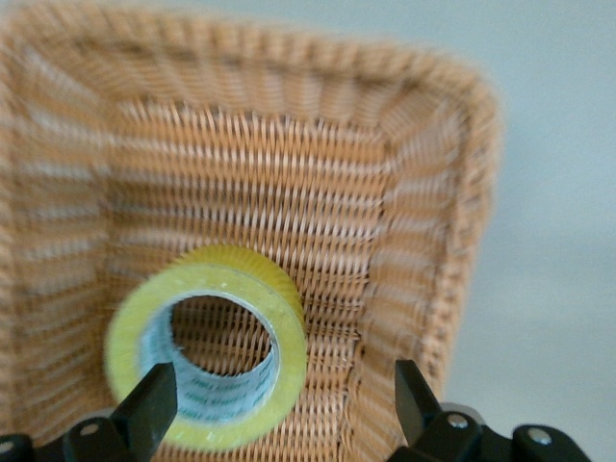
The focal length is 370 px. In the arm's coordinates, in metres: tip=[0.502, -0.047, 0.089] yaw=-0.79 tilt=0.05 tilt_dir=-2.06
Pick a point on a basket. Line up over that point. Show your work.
Basket: at (164, 134)
Going straight down, the gripper lands at: (287, 348)
Offset right in the image ≈ -0.075 m
Offset up in the image ≈ 0.109 m
Image right, in the arm's axes = (cos(yaw), sin(yaw)) = (cos(-0.79), sin(-0.79)) = (0.704, -0.710)
Image up, in the arm's axes = (-sin(yaw), cos(yaw)) = (0.710, 0.704)
Move = offset right × image right + offset up × image up = -0.075 × (0.704, -0.710) + 0.109 × (0.710, 0.704) = (0.025, 0.130) m
Target = tip + move = (0.502, -0.047) + (0.025, 0.130) = (0.527, 0.083) m
Distance to move = √(0.025² + 0.130²) = 0.132 m
Already lined up (within 0.02 m)? 0.132 ≥ 0.02, so no
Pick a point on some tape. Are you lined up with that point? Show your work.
Tape: at (227, 411)
Going straight down, the gripper lands at: (287, 348)
Offset right in the image ≈ -0.035 m
Offset up in the image ≈ -0.047 m
Image right, in the arm's axes = (cos(yaw), sin(yaw)) = (cos(-0.79), sin(-0.79)) = (0.704, -0.710)
Image up, in the arm's axes = (-sin(yaw), cos(yaw)) = (0.710, 0.704)
Move = offset right × image right + offset up × image up = -0.035 × (0.704, -0.710) + (-0.047) × (0.710, 0.704) = (-0.058, -0.008) m
Target = tip + move = (0.502, -0.047) + (-0.058, -0.008) = (0.444, -0.055) m
Distance to move = √((-0.058)² + (-0.008)²) = 0.059 m
Lined up (within 0.02 m)? 0.059 ≥ 0.02, so no
